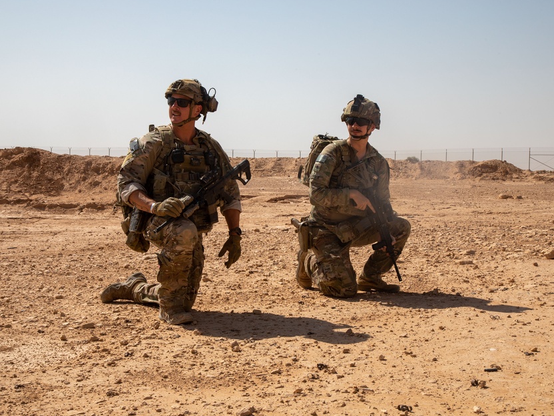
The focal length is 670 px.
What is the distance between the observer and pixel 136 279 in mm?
6797

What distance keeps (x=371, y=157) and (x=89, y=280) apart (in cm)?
356

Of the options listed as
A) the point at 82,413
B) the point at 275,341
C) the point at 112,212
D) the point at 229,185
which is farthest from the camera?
the point at 112,212

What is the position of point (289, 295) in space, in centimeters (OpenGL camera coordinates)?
(13, -91, -703)

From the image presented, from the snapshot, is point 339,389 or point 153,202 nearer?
point 339,389

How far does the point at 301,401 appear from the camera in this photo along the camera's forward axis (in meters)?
3.99

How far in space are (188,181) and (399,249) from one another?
238 centimetres

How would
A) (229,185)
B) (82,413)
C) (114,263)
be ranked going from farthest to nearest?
(114,263) → (229,185) → (82,413)

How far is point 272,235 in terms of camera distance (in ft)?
36.3

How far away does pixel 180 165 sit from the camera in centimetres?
600

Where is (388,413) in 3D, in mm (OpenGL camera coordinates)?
(623, -1148, -3762)

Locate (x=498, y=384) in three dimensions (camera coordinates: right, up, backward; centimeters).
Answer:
(136, -108, -413)

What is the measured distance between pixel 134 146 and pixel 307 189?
17802mm

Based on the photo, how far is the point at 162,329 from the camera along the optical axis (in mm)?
5642

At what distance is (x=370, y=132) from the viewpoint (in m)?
6.76

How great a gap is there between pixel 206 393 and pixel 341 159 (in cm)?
324

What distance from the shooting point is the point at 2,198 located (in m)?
18.7

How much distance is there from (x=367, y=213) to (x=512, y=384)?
286cm

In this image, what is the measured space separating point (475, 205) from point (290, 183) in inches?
358

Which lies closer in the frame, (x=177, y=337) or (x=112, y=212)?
(x=177, y=337)

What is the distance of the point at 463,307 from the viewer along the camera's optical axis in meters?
6.11

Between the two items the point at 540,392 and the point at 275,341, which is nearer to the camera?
the point at 540,392

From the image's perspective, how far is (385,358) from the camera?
15.5 ft
